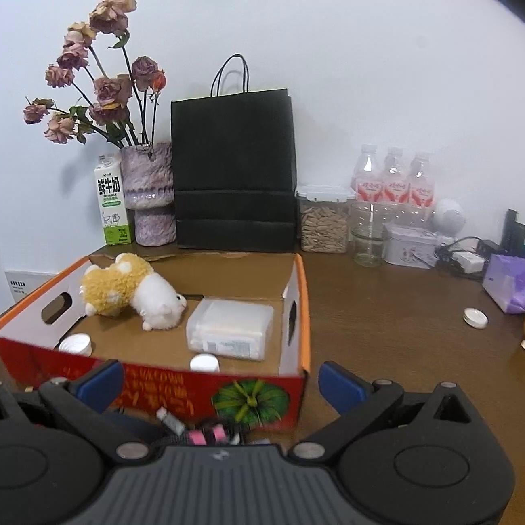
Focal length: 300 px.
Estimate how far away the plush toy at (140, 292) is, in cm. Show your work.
Physical size ≈ 13.9 cm
Endpoints: (82, 277), (186, 304)
Apparent size = √((186 − 82)² + (304 − 277)²) = 107 px
Depth = focal length × physical size / apparent size = 300 × 13.9 / 107 = 39.0 cm
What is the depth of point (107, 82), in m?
0.439
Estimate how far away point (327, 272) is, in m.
0.505
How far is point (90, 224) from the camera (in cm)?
87.3
